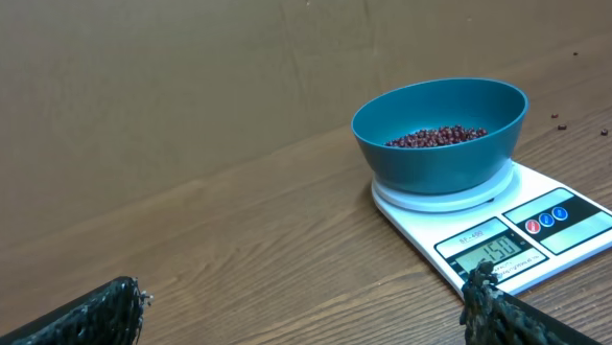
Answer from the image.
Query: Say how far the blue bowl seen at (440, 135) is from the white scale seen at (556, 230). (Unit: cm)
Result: About 15.6 centimetres.
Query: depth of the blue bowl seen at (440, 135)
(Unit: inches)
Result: 15.5 inches.
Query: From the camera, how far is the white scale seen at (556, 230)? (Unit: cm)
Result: It's about 27.9 centimetres away.
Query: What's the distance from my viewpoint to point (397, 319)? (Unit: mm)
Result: I'd say 267 millimetres.
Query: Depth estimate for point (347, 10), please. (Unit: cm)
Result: Roughly 56.8 centimetres.
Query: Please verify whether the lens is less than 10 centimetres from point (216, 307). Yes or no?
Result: no
